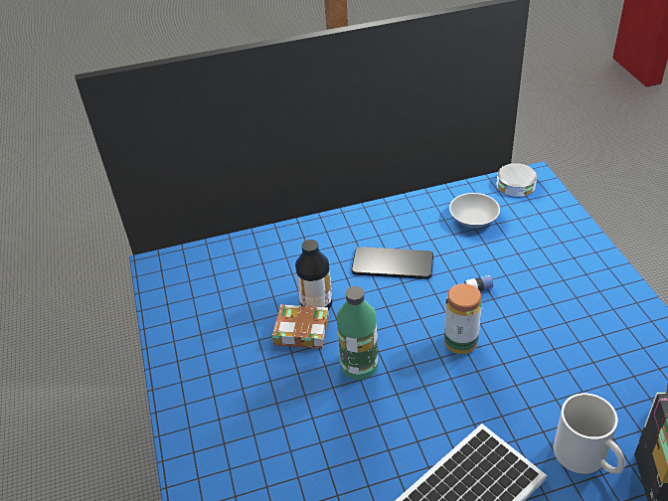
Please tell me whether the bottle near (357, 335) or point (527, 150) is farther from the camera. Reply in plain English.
Point (527, 150) is more distant.
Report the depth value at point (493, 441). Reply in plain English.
About 1.19 m.
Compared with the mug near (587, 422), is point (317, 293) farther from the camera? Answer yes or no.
Yes.
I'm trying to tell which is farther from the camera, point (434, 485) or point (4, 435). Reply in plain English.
Point (4, 435) is further.
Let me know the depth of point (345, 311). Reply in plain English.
1.23 m, roughly.
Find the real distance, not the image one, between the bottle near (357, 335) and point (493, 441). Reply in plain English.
About 0.27 m apart.
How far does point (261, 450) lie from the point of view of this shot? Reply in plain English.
About 1.23 m from the camera.
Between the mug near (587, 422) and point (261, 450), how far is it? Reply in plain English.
Roughly 0.52 m.
